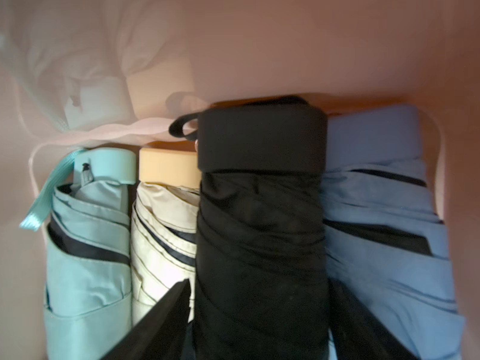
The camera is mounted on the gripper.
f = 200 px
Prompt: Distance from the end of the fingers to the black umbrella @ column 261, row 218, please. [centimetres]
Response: 4.0 cm

